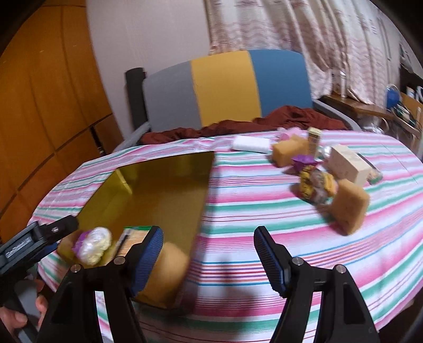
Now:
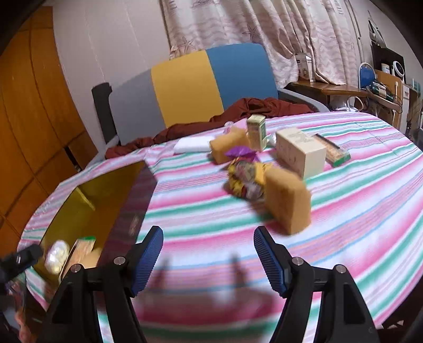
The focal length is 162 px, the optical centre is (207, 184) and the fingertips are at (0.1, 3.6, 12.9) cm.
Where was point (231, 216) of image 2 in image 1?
[301, 216]
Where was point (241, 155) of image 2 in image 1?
[307, 163]
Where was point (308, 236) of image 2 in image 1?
[358, 238]
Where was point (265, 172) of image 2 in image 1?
[333, 181]
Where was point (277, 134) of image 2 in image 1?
[332, 149]
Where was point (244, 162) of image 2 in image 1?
[316, 171]
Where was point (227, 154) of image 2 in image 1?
[294, 159]
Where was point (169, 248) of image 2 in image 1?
[245, 242]
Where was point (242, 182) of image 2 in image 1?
[313, 187]
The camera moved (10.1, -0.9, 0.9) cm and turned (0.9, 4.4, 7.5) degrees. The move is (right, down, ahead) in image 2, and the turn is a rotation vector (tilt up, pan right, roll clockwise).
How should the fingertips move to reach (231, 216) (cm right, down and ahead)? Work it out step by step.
In image 1: (301, 216)
Lens distortion: too large to triangulate
Depth by eye ≈ 21.7 cm
Right of the camera = (x - centre x) × depth / focal length = (231 - 207) × 21.7 / 162 = 3.2 cm
Down from the camera = (y - centre y) × depth / focal length = (216 - 184) × 21.7 / 162 = 4.3 cm
Offset = (right, down, depth) - fingertips = (3.2, 4.3, 21.7) - (0.1, 3.6, 12.9) = (3.1, 0.7, 8.8) cm
Between the fingers? no
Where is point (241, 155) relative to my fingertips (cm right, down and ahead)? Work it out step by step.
In image 1: (307, 163)
Lens distortion: too large to triangulate
Depth by eye ≈ 26.3 cm
Right of the camera = (x - centre x) × depth / focal length = (241 - 207) × 26.3 / 162 = 5.5 cm
Down from the camera = (y - centre y) × depth / focal length = (155 - 184) × 26.3 / 162 = -4.7 cm
Offset = (right, down, depth) - fingertips = (5.5, -4.7, 26.3) - (0.1, 3.6, 12.9) = (5.4, -8.3, 13.4) cm
Between the fingers? no
